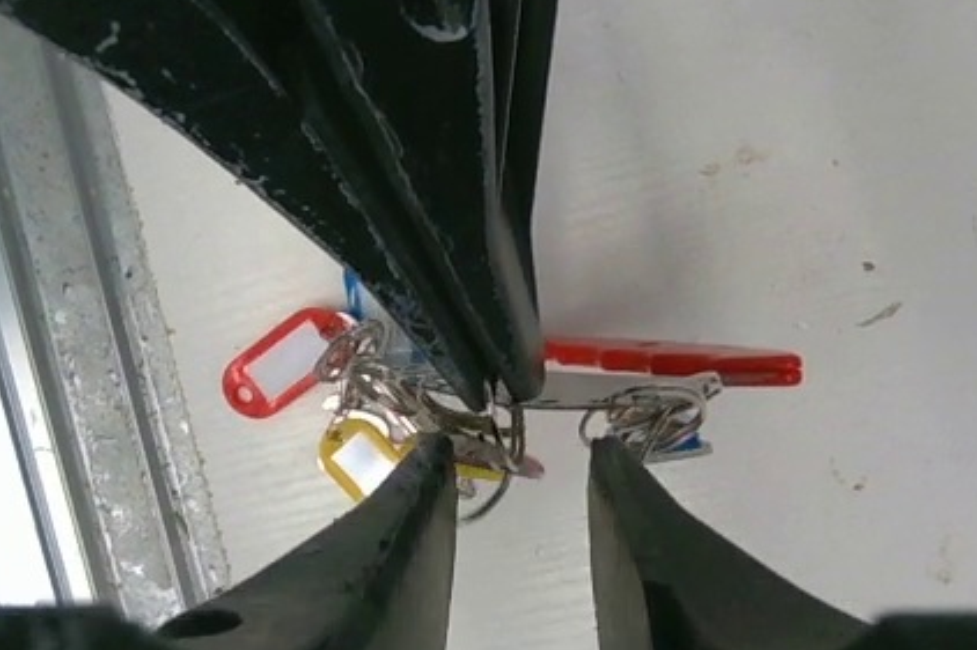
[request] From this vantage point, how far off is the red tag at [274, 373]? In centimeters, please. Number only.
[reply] 30.0
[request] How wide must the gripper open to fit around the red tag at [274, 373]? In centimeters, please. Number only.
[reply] 2.3
